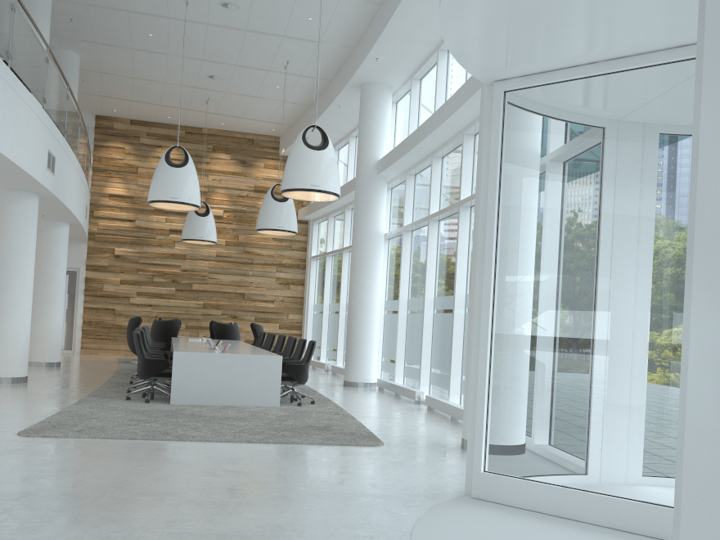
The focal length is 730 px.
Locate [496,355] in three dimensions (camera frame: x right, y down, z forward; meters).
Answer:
(1.01, 0.63, 5.31)

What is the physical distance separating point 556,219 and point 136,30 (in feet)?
38.7

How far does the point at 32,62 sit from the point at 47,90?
3.46ft

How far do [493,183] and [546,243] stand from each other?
631mm

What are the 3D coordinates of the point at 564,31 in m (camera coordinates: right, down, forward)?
(1.27, -1.47, 4.55)

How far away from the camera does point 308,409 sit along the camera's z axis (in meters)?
10.2

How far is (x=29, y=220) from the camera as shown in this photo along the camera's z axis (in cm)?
1195

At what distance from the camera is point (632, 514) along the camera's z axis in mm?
4522

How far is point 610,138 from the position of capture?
16.1 feet

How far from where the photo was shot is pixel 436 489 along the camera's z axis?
5.52m

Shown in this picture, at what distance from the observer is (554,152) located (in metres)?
5.18

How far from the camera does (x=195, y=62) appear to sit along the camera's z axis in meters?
16.1

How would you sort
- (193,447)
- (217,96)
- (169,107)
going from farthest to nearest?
(169,107), (217,96), (193,447)

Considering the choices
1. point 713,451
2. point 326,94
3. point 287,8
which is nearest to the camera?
point 713,451

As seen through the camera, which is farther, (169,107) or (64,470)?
(169,107)

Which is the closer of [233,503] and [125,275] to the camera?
[233,503]

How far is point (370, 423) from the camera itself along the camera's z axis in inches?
360

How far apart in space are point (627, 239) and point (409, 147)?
8.17 metres

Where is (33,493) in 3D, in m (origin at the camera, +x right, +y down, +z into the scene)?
(-2.16, 1.49, 4.81)

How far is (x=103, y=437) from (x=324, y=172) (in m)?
4.94

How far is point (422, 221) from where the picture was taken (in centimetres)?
1288

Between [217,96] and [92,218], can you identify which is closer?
[217,96]

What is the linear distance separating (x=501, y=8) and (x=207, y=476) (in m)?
3.93
